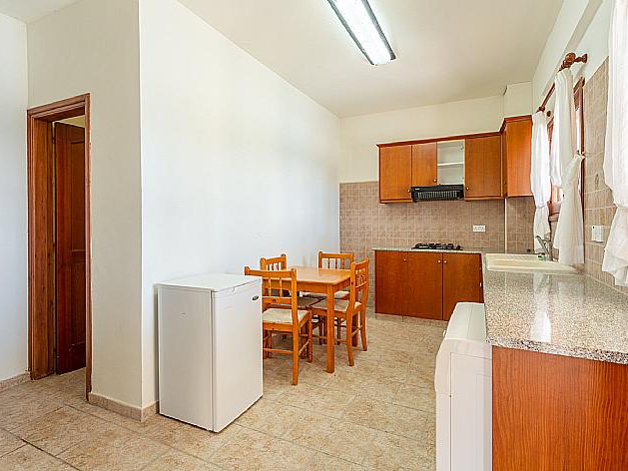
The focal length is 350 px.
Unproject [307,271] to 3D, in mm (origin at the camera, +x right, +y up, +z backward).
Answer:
(-66, -365, -3507)

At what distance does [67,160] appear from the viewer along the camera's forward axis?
3.13m

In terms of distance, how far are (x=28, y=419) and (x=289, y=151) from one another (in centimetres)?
323

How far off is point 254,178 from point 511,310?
272 centimetres

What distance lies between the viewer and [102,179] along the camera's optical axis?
2.46m

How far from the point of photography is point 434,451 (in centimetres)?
192

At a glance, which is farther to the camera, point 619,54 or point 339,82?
point 339,82

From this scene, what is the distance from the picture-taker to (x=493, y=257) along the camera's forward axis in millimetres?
3258

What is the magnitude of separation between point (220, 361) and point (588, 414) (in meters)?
1.82

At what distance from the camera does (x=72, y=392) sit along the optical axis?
2679 mm

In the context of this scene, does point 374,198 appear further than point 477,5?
Yes

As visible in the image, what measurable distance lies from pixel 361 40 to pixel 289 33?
2.07 feet

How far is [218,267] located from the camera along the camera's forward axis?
9.83 ft

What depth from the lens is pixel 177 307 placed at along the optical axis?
226cm

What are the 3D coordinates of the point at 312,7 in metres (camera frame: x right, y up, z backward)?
(-0.01, 1.71, -2.62)

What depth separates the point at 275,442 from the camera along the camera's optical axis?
2.02 meters

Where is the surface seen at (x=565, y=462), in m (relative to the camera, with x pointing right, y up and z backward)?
(0.70, -0.63, -0.95)

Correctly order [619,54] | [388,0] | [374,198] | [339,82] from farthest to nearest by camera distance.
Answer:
[374,198] > [339,82] > [388,0] > [619,54]

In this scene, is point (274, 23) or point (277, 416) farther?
point (274, 23)

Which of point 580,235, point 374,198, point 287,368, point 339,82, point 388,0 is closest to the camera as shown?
point 580,235

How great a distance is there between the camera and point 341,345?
360 centimetres

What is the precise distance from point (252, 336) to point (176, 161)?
1380mm

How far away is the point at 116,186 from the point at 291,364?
2020 mm
